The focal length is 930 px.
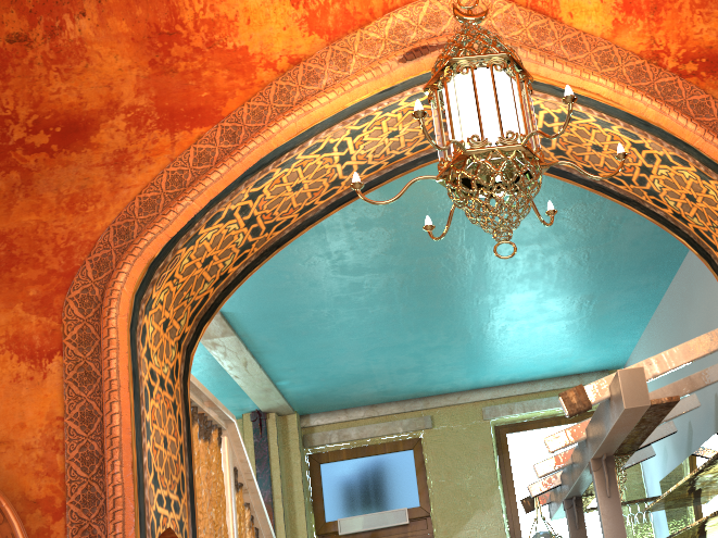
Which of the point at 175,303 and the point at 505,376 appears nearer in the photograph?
the point at 175,303

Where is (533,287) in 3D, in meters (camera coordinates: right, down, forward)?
(1.74, 0.17, 9.32)

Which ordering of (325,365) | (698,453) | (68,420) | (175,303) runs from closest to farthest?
1. (68,420)
2. (175,303)
3. (698,453)
4. (325,365)

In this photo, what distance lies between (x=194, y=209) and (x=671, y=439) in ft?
22.9

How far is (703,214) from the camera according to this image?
5.76 metres

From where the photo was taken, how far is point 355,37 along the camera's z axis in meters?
5.55

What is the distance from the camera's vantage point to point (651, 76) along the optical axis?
5411 millimetres

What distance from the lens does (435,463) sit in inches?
489

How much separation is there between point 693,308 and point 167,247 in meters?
5.50

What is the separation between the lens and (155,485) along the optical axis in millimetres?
5200

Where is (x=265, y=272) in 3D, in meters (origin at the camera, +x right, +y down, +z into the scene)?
(-0.77, 0.04, 8.35)

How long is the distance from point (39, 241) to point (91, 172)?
1.50 ft

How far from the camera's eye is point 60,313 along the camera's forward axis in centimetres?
523

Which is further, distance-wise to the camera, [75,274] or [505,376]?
[505,376]

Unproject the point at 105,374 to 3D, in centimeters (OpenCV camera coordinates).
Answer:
(-122, 54, 500)

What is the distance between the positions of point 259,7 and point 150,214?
4.29ft

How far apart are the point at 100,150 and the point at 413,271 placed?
3620 millimetres

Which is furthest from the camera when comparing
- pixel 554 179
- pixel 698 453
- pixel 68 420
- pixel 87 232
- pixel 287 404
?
pixel 287 404

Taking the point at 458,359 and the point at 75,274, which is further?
the point at 458,359

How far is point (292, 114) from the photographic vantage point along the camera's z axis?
215 inches

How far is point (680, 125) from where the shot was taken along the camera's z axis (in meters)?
5.23

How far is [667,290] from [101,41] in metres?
6.39

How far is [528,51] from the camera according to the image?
545 centimetres
